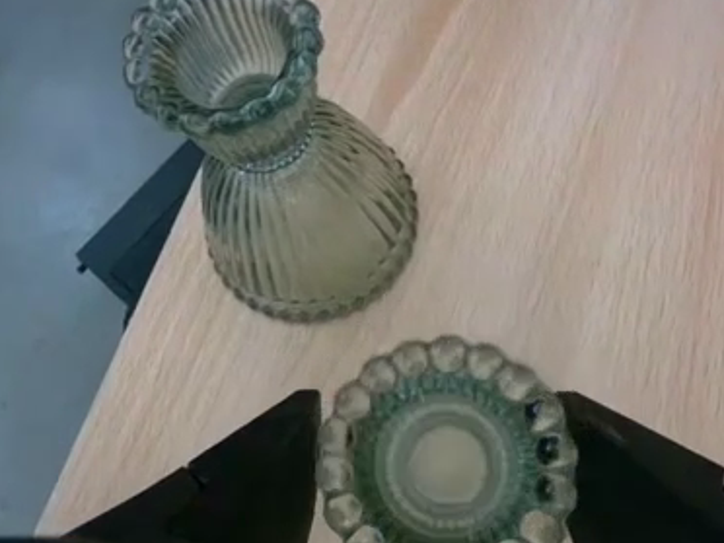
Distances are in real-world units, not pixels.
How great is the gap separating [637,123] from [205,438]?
0.170m

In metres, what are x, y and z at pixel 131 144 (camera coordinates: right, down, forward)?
(-0.494, -0.270, 1.377)

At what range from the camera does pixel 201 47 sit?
0.404 feet

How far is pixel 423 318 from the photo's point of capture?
194 mm

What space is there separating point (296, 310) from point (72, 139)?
138.3 cm

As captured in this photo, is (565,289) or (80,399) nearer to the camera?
(565,289)

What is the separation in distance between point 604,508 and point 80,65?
5.263ft

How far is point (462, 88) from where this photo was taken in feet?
0.710

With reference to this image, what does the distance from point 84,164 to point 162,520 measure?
4.783 feet

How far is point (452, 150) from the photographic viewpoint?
210mm

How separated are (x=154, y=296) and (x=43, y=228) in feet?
4.220

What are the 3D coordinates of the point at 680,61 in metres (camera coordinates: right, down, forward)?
(0.106, -0.070, 0.210)

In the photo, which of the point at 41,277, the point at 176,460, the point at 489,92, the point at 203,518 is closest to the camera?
the point at 203,518

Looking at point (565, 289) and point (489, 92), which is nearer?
point (565, 289)

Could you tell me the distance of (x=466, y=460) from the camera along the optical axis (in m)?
0.093

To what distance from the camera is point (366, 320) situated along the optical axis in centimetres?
19.5

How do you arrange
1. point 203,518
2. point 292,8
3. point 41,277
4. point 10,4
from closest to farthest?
point 203,518
point 292,8
point 41,277
point 10,4

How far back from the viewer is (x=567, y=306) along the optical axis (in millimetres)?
190

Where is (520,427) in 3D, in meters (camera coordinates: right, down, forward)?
(0.024, 0.023, 0.092)

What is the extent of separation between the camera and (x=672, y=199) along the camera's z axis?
0.196 meters

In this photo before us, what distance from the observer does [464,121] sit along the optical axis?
0.213 m

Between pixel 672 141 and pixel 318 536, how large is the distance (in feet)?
0.541

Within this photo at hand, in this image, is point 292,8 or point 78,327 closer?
point 292,8
